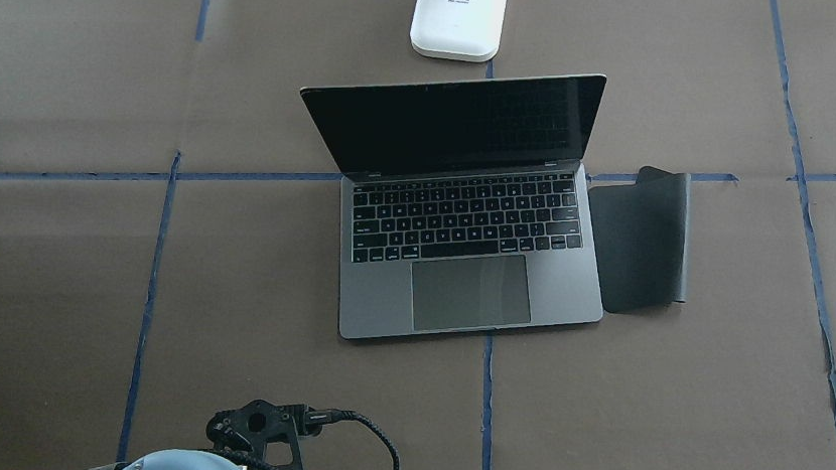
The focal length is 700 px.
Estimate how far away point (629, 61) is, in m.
0.967
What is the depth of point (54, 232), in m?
0.859
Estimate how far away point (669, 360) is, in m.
0.818
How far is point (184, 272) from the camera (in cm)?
85.2
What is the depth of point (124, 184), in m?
0.892
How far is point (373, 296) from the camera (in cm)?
82.9
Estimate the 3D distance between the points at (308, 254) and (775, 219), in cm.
57.9
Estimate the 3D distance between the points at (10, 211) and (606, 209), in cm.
73.7
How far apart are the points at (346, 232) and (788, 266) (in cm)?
54.0
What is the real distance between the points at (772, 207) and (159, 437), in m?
0.773
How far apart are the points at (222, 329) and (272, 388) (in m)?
0.097
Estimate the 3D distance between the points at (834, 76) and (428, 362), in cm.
66.2
